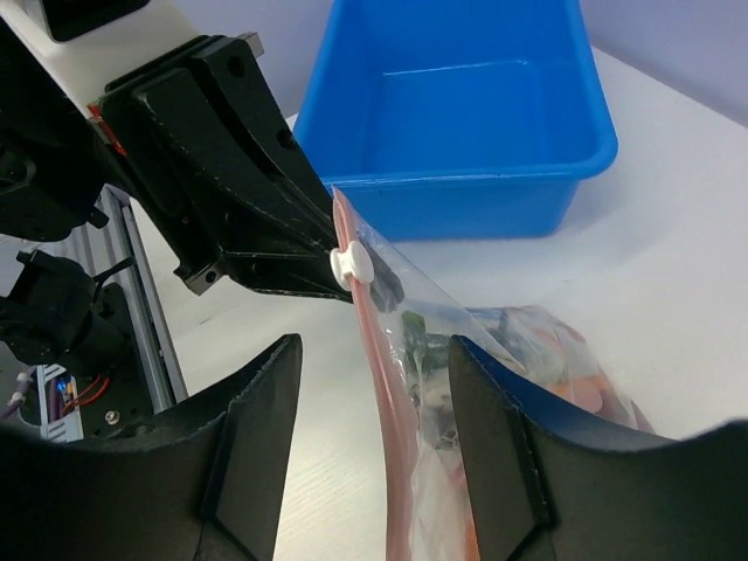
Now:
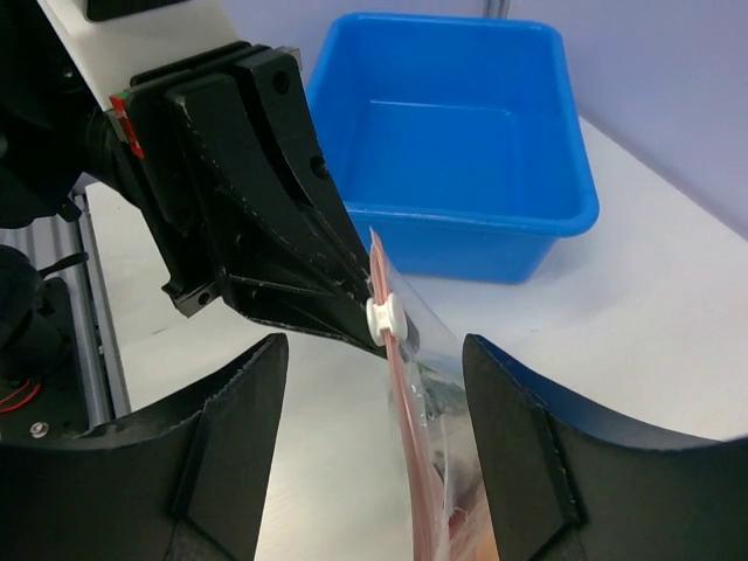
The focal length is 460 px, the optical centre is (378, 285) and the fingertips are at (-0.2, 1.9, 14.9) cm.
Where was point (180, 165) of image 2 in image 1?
[159, 153]
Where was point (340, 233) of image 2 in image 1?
[312, 196]
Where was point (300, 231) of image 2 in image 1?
[274, 200]
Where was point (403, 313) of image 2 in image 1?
[368, 259]
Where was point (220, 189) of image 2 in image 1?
[199, 174]
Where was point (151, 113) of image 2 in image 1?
[126, 114]
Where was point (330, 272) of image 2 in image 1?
[306, 234]
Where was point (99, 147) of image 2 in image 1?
[99, 155]
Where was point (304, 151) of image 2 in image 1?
[269, 126]
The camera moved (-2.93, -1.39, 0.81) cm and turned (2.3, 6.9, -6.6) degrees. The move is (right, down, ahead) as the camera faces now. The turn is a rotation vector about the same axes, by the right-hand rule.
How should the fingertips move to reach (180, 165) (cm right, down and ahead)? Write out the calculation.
Same point in image 1: (159, 153)
Lens distortion: small
Without the rotation = (159, 153) rotated by (-2.3, -6.9, 6.6) degrees = (107, 136)
Parallax in x = 107 - 180 = -73 px
Pixels from centre = 107 - 378 = -271 px
Depth = (focal length * move right - pixels from centre * move ahead) / parallax = (460 * (-2.93) - (-271) * 0.81) / (-73) = (-1347.8 - (-219.51)) / (-73) = -1128.29 / (-73) = 15.5 cm
Right of the camera = (x - centre x) * depth / focal length = (180 - 378) * 15.5 / 460 = -6.7 cm
Down from the camera = (y - centre y) * depth / focal length = (165 - 285) * 15.5 / 460 = -4.0 cm
From the fingertips = (right, down, depth) - fingertips = (-6.7, -4.0, 15.5) - (-0.2, 1.9, 14.9) = (-6.5, -5.9, 0.6) cm
Between the fingers? no
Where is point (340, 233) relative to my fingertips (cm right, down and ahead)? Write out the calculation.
Same point in image 1: (312, 196)
Lens distortion: small
Without the rotation = (312, 196) rotated by (-2.3, -6.9, 6.6) degrees = (265, 203)
Parallax in x = 265 - 340 = -75 px
Pixels from centre = 265 - 378 = -113 px
Depth = (focal length * move right - pixels from centre * move ahead) / parallax = (460 * (-2.93) - (-113) * 0.81) / (-75) = (-1347.8 - (-91.53)) / (-75) = -1256.27 / (-75) = 16.8 cm
Right of the camera = (x - centre x) * depth / focal length = (340 - 378) * 16.8 / 460 = -1.4 cm
Down from the camera = (y - centre y) * depth / focal length = (233 - 285) * 16.8 / 460 = -1.9 cm
From the fingertips = (right, down, depth) - fingertips = (-1.4, -1.9, 16.8) - (-0.2, 1.9, 14.9) = (-1.2, -3.8, 1.9) cm
Between the fingers? no
